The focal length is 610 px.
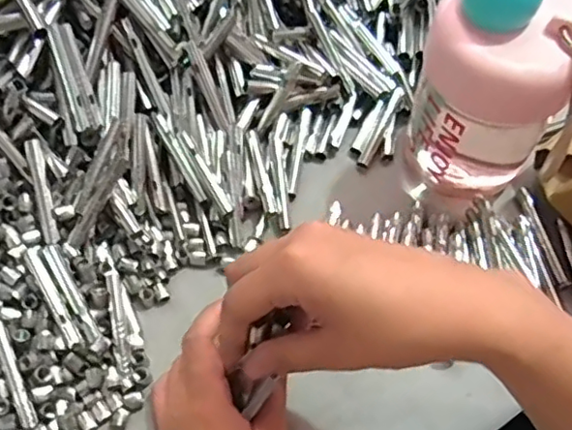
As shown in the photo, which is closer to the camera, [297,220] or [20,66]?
[20,66]

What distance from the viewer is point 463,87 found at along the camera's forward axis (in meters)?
0.358

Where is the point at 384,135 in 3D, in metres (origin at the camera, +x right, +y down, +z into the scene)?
(0.074, -0.058, 0.472)

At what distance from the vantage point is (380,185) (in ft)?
1.499

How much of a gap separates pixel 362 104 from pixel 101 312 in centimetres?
25.2

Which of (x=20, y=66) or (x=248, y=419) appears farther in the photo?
(x=20, y=66)

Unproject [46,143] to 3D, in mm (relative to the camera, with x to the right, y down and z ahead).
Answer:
(-154, -44, 401)

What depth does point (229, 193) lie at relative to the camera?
42.0 cm

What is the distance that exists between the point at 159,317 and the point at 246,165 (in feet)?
0.409

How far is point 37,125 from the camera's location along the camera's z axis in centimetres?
40.2

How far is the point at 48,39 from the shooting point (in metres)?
0.393

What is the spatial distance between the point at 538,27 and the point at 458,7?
0.148 ft

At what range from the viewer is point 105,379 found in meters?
0.360

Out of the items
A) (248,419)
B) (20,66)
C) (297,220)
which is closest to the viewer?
(248,419)

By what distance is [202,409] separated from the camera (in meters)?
0.310

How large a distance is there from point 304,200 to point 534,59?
17.3 cm

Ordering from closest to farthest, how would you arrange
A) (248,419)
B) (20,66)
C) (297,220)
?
1. (248,419)
2. (20,66)
3. (297,220)

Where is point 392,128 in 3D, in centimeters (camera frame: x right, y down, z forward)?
(8.0, -6.3, 47.1)

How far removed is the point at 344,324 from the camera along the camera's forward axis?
24.9 centimetres

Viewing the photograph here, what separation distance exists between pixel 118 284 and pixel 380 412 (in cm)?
18.4

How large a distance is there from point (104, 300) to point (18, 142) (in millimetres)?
116

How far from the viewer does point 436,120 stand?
0.397 metres
